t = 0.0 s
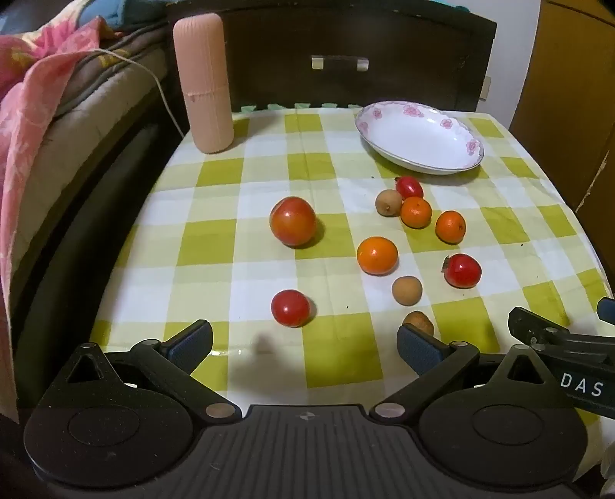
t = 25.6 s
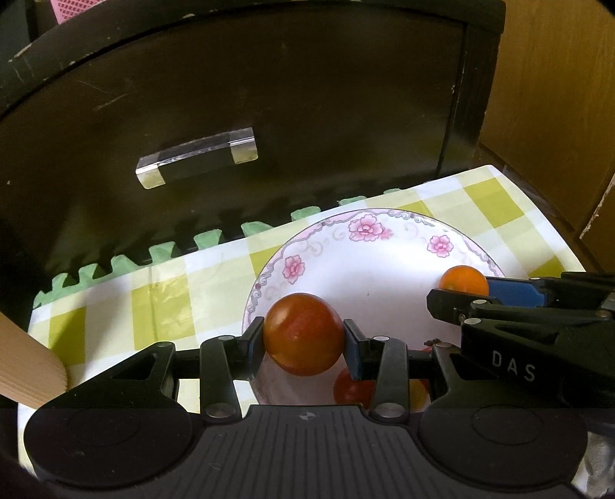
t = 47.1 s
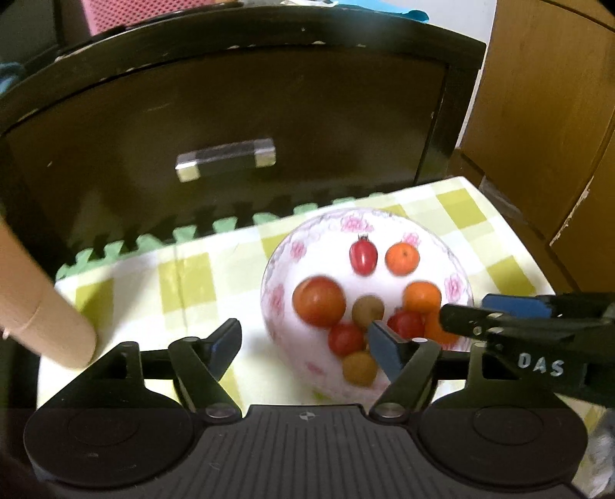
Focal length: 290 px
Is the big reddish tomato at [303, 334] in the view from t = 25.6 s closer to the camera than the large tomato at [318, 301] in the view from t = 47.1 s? yes
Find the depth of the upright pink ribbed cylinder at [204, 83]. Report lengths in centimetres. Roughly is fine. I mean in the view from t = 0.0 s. 27 cm
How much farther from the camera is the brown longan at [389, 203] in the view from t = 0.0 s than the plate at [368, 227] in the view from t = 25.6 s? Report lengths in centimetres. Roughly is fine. 6 cm
